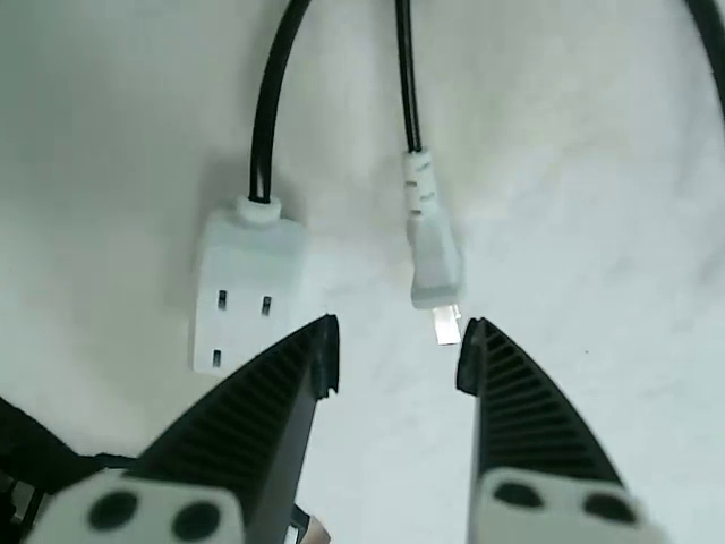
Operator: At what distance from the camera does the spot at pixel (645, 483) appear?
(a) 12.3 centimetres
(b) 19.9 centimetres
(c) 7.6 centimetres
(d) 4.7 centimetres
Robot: (b) 19.9 centimetres
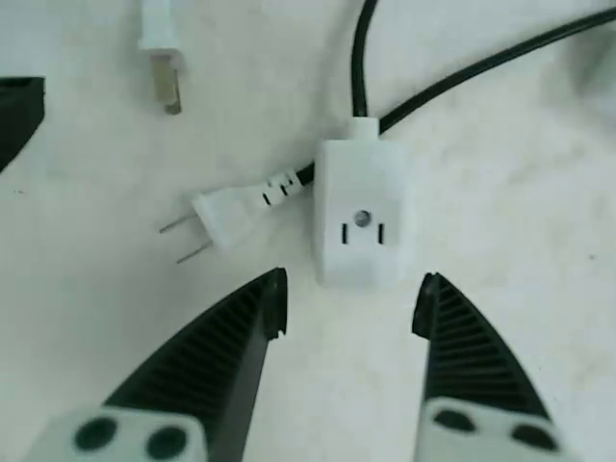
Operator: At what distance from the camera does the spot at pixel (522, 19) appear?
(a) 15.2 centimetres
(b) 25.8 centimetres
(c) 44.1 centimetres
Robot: (a) 15.2 centimetres
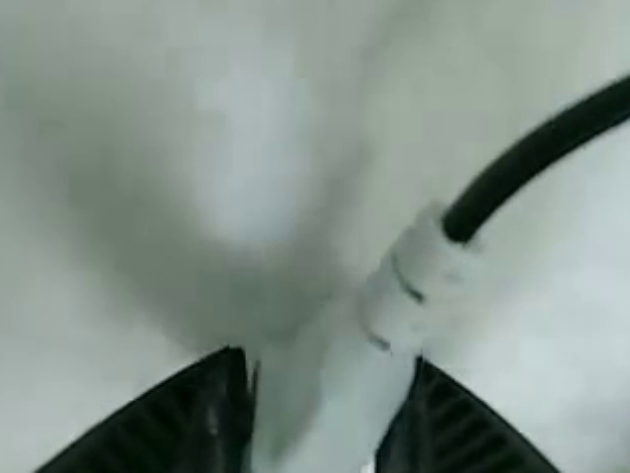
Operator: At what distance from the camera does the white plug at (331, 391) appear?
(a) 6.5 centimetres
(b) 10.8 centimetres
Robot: (b) 10.8 centimetres
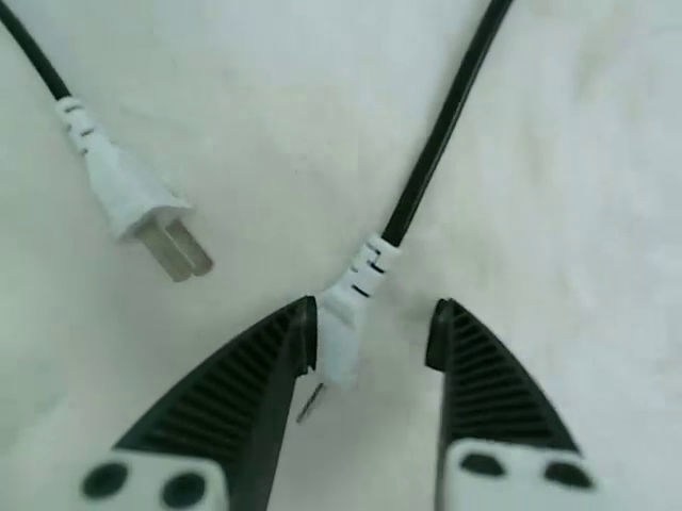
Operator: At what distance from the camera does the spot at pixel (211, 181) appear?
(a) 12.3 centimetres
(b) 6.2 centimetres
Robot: (a) 12.3 centimetres
